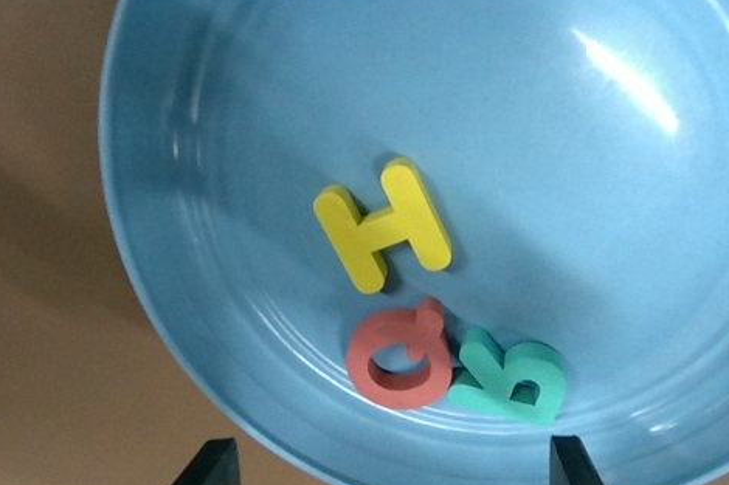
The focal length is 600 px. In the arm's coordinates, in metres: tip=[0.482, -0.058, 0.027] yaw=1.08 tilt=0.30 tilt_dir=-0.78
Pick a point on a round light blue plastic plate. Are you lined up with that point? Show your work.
Round light blue plastic plate: at (711, 92)
Going straight down, the gripper lands at: (404, 403)
Gap right in the image ≈ 0.078 m
Gap up in the image ≈ 0.092 m
Image right, in the arm's axes = (cos(yaw), sin(yaw)) = (cos(1.08), sin(1.08)) = (0.471, 0.882)
Image up, in the arm's axes = (-sin(yaw), cos(yaw)) = (-0.882, 0.471)
Move = gap right · image right + gap up · image up = 0.078 · (0.471, 0.882) + 0.092 · (-0.882, 0.471) = (-0.044, 0.112) m
New position = tip + move = (0.482, -0.058) + (-0.044, 0.112) = (0.438, 0.054) m
Length of the move = √((-0.044)² + 0.112²) = 0.120 m
Lined up (within 0.02 m)? 0.120 ≥ 0.02, so no
